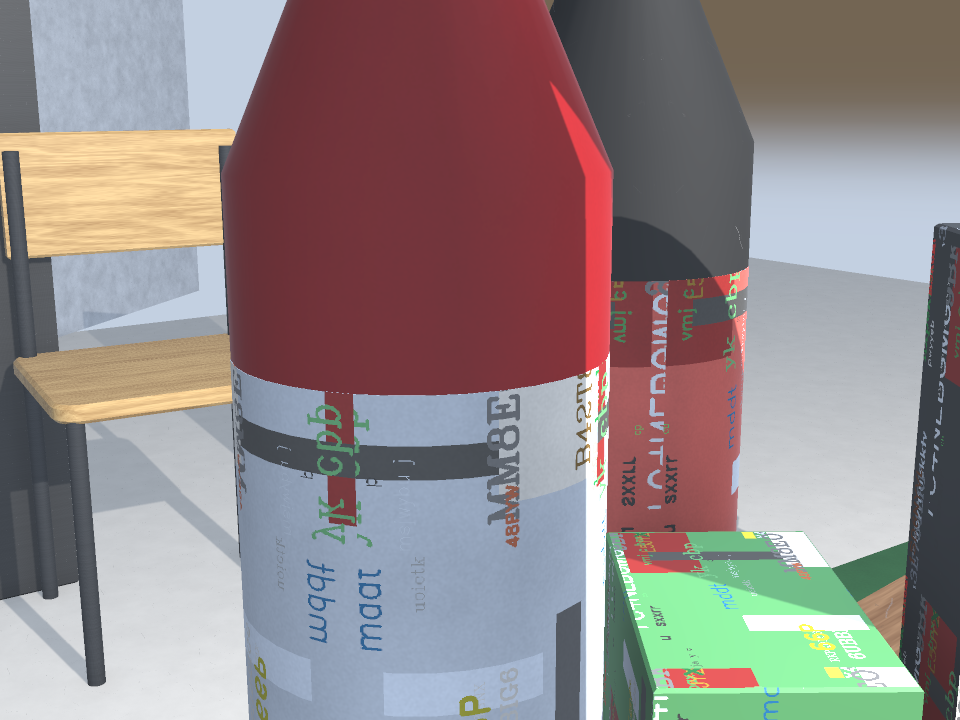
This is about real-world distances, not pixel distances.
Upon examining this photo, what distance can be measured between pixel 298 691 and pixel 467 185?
101 mm

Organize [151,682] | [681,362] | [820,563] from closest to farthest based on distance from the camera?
1. [820,563]
2. [681,362]
3. [151,682]

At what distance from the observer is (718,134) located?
31.8 centimetres

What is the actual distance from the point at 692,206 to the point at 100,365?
184.2cm

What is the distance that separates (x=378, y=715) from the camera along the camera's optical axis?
0.216 m

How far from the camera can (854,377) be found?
151.30 inches

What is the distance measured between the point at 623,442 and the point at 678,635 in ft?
0.244

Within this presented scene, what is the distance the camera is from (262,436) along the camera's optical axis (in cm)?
21.6

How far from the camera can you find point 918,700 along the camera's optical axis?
242 millimetres

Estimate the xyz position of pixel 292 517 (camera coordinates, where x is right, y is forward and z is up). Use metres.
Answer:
(-0.034, 0.214, -0.029)

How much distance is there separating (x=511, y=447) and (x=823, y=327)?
4.654m

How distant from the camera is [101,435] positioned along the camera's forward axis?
3.224 m

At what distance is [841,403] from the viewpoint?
3.524 meters

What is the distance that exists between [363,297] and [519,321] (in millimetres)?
27

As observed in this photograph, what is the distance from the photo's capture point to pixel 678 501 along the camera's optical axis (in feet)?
1.099

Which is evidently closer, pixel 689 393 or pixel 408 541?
pixel 408 541

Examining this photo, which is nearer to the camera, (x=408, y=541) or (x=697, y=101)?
(x=408, y=541)

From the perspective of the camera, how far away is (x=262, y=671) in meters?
0.230

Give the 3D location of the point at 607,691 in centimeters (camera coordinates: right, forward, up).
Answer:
(3.5, 32.6, -9.2)

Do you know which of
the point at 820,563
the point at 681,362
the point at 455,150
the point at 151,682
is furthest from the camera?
the point at 151,682

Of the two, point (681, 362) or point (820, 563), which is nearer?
point (820, 563)

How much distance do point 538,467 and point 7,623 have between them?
6.893ft

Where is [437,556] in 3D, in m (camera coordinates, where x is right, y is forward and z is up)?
(-0.008, 0.208, -0.035)
